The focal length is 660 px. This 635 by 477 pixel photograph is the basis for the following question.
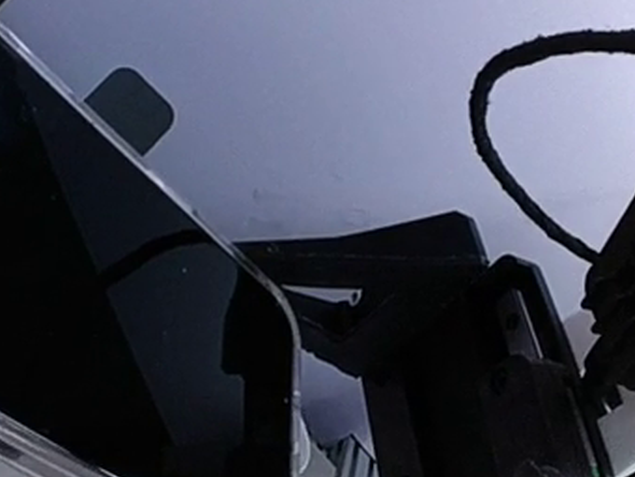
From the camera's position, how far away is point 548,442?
0.155m

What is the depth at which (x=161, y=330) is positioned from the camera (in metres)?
0.120

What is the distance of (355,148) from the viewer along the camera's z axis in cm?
68.8

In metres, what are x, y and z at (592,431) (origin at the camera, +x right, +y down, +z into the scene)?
(0.075, 0.052, 0.163)

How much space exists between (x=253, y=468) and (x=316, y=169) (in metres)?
0.584

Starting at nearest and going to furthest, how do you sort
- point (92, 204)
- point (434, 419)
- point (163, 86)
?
point (92, 204) < point (434, 419) < point (163, 86)

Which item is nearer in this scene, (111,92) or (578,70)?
(111,92)

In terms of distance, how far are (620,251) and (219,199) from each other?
0.610 metres

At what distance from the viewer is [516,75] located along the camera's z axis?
2.114ft

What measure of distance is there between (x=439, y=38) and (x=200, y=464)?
0.605 meters

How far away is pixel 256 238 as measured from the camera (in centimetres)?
72.6

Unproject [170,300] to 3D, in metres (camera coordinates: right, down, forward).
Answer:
(-0.029, 0.012, 0.127)

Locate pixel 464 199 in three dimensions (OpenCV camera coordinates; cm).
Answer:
(15.5, -4.0, 68.7)

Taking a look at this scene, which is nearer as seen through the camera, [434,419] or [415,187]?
[434,419]

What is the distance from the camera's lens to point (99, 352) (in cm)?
10.4

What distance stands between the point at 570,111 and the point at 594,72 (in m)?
0.049

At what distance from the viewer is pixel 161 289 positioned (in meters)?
0.125

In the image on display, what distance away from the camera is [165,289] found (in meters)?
0.127

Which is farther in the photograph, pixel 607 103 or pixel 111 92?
pixel 607 103

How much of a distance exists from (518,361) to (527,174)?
1.758ft

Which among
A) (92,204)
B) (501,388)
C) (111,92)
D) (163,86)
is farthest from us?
(163,86)

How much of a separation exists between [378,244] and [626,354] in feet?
0.258

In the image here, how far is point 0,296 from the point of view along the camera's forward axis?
0.090 metres
